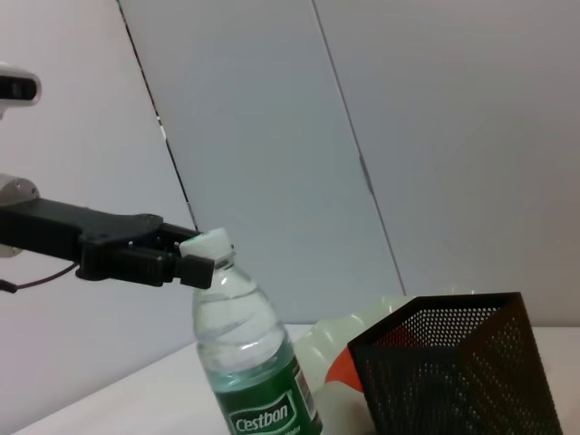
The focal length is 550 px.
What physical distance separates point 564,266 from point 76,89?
0.730 meters

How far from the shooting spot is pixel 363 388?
309 mm

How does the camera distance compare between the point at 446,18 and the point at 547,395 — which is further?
the point at 446,18

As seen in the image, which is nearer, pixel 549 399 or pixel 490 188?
pixel 549 399

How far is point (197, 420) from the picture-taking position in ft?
1.893

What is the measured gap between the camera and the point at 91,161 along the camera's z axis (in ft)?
2.838

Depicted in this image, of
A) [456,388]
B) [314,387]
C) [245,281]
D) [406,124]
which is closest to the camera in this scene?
[456,388]

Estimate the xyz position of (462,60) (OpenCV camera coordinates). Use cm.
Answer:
(15.6, -14.8, 51.8)

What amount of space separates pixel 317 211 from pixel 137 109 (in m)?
0.391

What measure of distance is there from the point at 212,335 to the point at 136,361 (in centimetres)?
57.5

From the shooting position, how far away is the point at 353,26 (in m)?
0.595

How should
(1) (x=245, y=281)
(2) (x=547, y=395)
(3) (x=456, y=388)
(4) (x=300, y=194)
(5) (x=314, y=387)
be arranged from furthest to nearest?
(4) (x=300, y=194) → (5) (x=314, y=387) → (1) (x=245, y=281) → (2) (x=547, y=395) → (3) (x=456, y=388)

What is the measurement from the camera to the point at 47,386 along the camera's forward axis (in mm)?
797

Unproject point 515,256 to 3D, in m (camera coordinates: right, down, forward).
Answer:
(0.213, 0.036, 0.538)

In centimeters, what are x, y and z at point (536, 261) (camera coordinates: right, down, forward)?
(22.8, 4.1, 52.4)

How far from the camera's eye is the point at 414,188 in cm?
59.9

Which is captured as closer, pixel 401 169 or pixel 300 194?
pixel 401 169

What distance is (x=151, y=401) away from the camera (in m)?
0.688

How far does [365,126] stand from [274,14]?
0.609ft

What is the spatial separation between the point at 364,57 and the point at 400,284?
10.43 inches

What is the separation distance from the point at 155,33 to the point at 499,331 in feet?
2.466

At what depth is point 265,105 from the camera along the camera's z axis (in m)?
0.733

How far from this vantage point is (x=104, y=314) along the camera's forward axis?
33.54 inches
